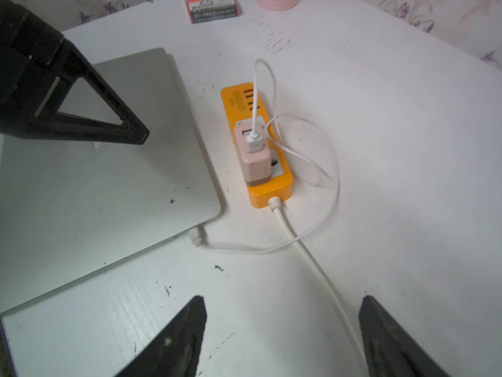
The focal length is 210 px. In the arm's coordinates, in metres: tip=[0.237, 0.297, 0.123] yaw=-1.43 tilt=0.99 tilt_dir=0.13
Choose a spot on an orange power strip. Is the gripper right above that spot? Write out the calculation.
Orange power strip: at (236, 95)
Going straight down, the gripper lands at: (274, 314)
Offset right in the image ≈ -0.057 m
Offset up in the image ≈ 0.241 m
Image right, in the arm's axes = (cos(yaw), sin(yaw)) = (cos(-1.43), sin(-1.43)) = (0.140, -0.990)
Image up, in the arm's axes = (-sin(yaw), cos(yaw)) = (0.990, 0.140)
Move = offset right × image right + offset up × image up = -0.057 × (0.140, -0.990) + 0.241 × (0.990, 0.140) = (0.231, 0.090) m
Target = tip + move = (0.237, 0.297) + (0.231, 0.090) = (0.468, 0.387) m
Distance to move = √(0.231² + 0.090²) = 0.248 m
Lined up (within 0.02 m)? 0.248 ≥ 0.02, so no
